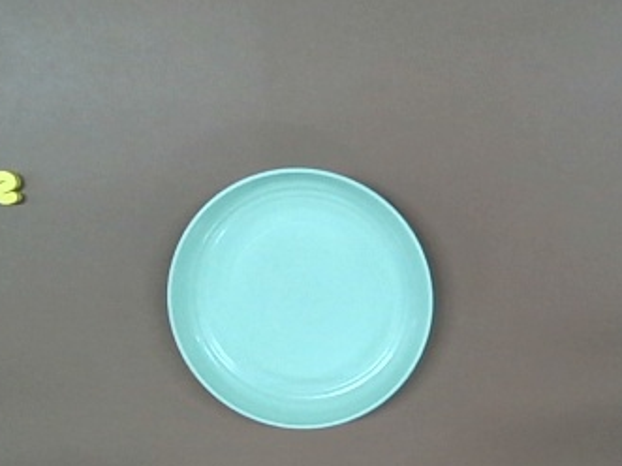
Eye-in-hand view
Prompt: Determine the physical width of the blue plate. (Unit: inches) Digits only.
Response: 7.8

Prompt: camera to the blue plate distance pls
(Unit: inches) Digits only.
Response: 22.0

